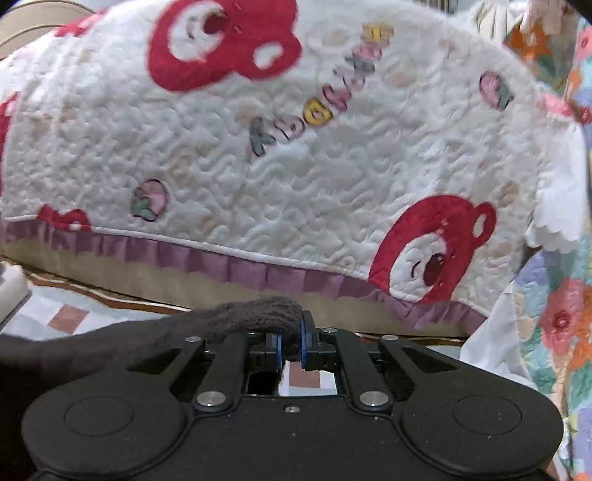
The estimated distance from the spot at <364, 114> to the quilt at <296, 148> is 10.0 centimeters.
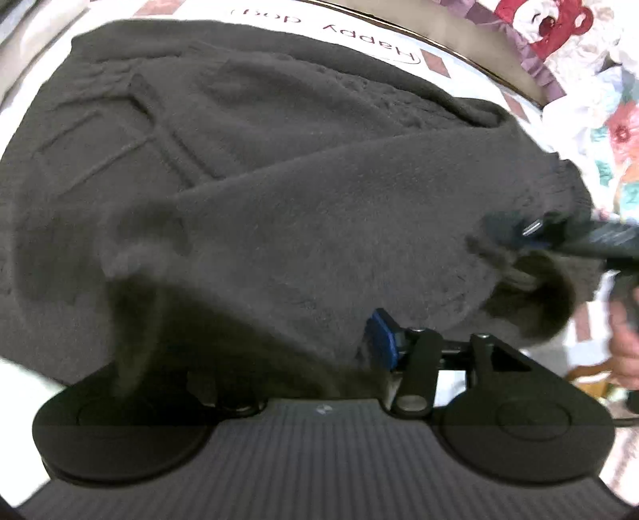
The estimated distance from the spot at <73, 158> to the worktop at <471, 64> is 60.9 centimeters.
